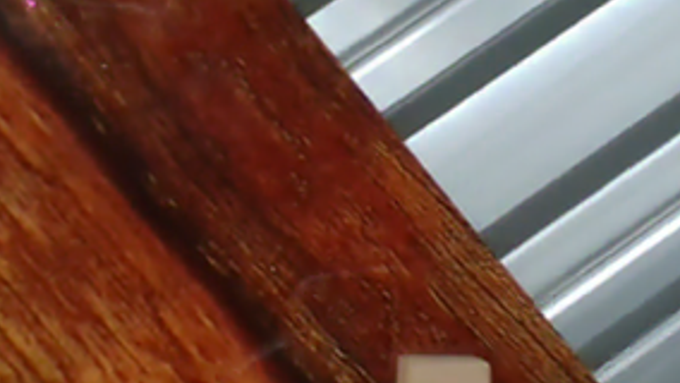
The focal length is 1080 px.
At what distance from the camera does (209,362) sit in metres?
0.270

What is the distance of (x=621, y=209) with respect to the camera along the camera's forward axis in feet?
0.920

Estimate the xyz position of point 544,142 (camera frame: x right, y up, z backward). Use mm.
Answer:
(54, 13, -281)

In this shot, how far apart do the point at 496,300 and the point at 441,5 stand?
0.078 metres

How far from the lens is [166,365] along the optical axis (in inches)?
10.59

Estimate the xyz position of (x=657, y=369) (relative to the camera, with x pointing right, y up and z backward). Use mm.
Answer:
(83, -47, -276)

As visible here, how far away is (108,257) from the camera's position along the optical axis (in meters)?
0.271

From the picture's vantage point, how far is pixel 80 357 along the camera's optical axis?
268mm

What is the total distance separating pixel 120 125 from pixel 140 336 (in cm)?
5.3

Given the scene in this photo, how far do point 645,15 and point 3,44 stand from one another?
0.538ft

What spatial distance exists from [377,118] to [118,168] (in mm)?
66

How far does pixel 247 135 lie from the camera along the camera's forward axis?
0.276 m

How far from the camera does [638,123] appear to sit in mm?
283

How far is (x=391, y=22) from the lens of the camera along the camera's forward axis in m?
0.283

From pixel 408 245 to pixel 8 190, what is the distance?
0.099 metres

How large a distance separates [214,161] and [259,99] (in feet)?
0.064

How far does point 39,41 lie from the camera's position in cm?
27.6

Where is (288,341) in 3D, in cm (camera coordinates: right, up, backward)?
(-1.3, -3.8, -27.1)
